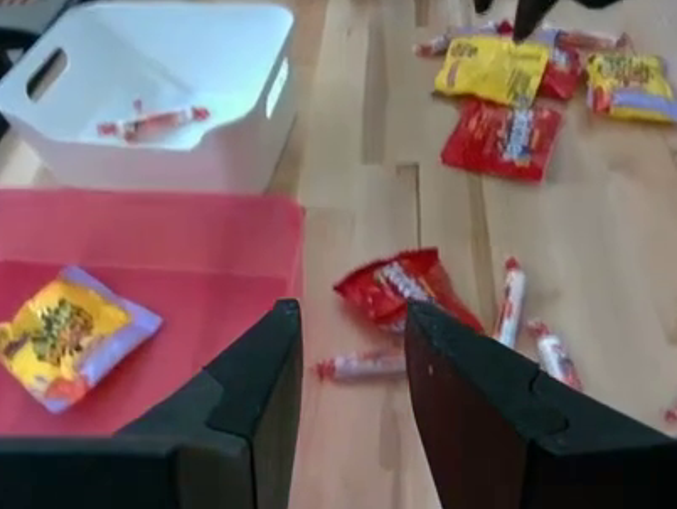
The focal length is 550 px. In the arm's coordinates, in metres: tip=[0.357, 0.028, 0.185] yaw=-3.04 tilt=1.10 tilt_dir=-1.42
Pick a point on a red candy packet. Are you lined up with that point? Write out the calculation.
Red candy packet: pixel (403, 278)
Going straight down, the gripper lands: below the picture
Error right in the picture ≈ 0.030 m
Error up in the picture ≈ 0.134 m
Picture right, in the arm's axes = (cos(yaw), sin(yaw)) = (cos(-3.04), sin(-3.04)) = (-0.995, -0.101)
Picture up, in the arm's axes = (-sin(yaw), cos(yaw)) = (0.101, -0.995)
Move = error right * picture right + error up * picture up = 0.030 * (-0.995, -0.101) + 0.134 * (0.101, -0.995) = (-0.016, -0.136) m
Goal = tip + move = (0.357, 0.028) + (-0.016, -0.136) = (0.341, -0.108) m
Length of the move = sqrt((-0.016)^2 + (-0.136)^2) = 0.137 m
Lined up (within 0.02 m)? 0.137 >= 0.02, so no
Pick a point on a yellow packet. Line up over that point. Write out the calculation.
Yellow packet: pixel (492, 68)
Going straight down, the gripper lands: below the picture
Error right in the picture ≈ 0.128 m
Error up in the picture ≈ 0.334 m
Picture right, in the arm's axes = (cos(yaw), sin(yaw)) = (cos(-3.04), sin(-3.04)) = (-0.995, -0.101)
Picture up, in the arm's axes = (-sin(yaw), cos(yaw)) = (0.101, -0.995)
Move = error right * picture right + error up * picture up = 0.128 * (-0.995, -0.101) + 0.334 * (0.101, -0.995) = (-0.094, -0.345) m
Goal = tip + move = (0.357, 0.028) + (-0.094, -0.345) = (0.263, -0.317) m
Length of the move = sqrt((-0.094)^2 + (-0.345)^2) = 0.358 m
Lined up before the move (within 0.02 m)? 0.358 >= 0.02, so no
